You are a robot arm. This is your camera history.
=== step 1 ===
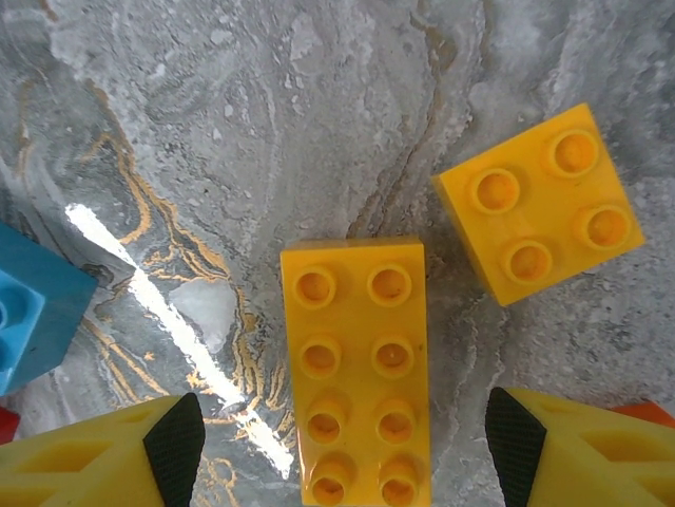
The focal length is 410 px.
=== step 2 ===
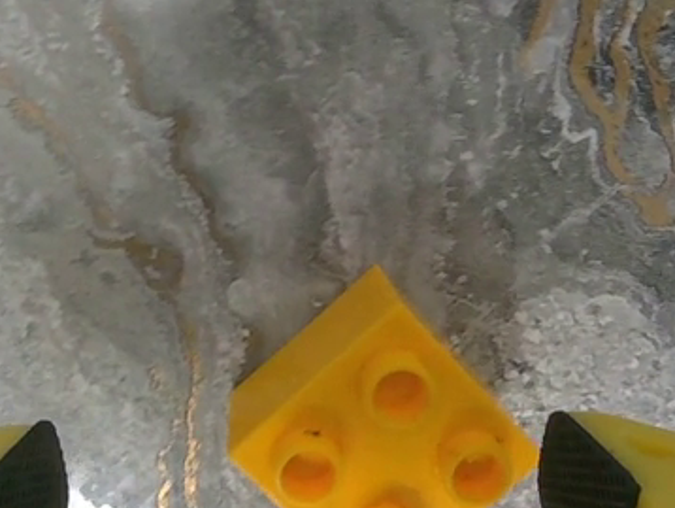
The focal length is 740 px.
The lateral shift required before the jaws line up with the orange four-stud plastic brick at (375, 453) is 1.0 cm to the right.
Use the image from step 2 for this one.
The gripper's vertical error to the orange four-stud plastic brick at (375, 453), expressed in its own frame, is 0.6 cm down.
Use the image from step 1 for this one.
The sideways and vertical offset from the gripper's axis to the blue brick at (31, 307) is 7.6 cm to the left and 1.8 cm up.
